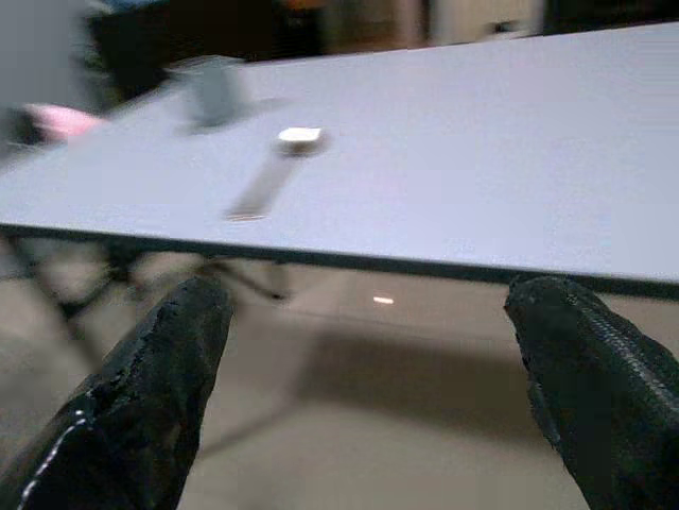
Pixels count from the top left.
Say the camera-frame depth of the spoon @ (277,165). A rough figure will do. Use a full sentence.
The spoon @ (277,165) appears at a camera distance of 450 millimeters.

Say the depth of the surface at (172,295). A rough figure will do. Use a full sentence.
The surface at (172,295) appears at a camera distance of 82 millimeters.

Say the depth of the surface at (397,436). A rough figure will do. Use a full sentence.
The surface at (397,436) appears at a camera distance of 841 millimeters.

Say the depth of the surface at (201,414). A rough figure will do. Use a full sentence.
The surface at (201,414) appears at a camera distance of 74 millimeters.

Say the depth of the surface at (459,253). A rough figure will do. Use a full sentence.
The surface at (459,253) appears at a camera distance of 288 millimeters.

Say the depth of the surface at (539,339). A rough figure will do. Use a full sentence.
The surface at (539,339) appears at a camera distance of 86 millimeters.

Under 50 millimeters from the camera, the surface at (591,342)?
Nope.

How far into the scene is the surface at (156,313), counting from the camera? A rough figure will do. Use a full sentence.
Relative to the camera, the surface at (156,313) sits at a depth of 75 millimeters.

